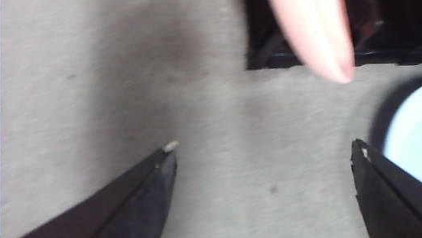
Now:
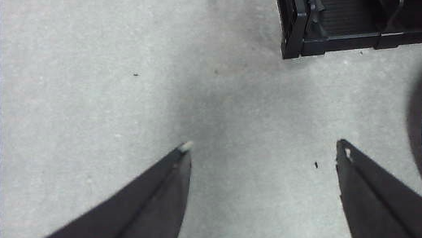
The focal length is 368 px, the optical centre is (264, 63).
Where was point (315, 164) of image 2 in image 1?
[273, 189]
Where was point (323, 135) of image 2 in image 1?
[283, 157]
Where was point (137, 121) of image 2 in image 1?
[71, 134]
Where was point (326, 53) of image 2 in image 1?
[292, 67]
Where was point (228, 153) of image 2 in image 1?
[178, 175]
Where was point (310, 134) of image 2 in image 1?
[270, 156]
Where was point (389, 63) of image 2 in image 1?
[352, 83]
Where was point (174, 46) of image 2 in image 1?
[122, 44]
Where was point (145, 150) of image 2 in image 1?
[79, 169]
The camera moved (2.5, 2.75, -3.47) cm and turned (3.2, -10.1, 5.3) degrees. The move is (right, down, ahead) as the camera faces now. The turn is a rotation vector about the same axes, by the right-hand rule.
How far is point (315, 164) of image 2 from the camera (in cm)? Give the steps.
Match in image 1: (273, 189)
Lens distortion: small
Corrected for the turn = (273, 189) rotated by (-3.2, 10.1, -5.3) degrees = (353, 211)
Shift in y = 211 - 164 = 47 px
Pixels from centre = 211 - 63 = 148 px
Depth = (focal length * move down - pixels from centre * move ahead) / shift = (368 * 2.75 - 148 * (-3.47)) / 47 = (1012 - (-513.56)) / 47 = 1525.56 / 47 = 32.5 cm
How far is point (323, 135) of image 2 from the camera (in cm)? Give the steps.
Match in image 1: (283, 157)
Lens distortion: small
Corrected for the turn = (283, 157) rotated by (-3.2, 10.1, -5.3) degrees = (360, 177)
Shift in y = 177 - 135 = 42 px
Pixels from centre = 177 - 63 = 114 px
Depth = (focal length * move down - pixels from centre * move ahead) / shift = (368 * 2.75 - 114 * (-3.47)) / 42 = (1012 - (-395.58)) / 42 = 1407.58 / 42 = 33.5 cm
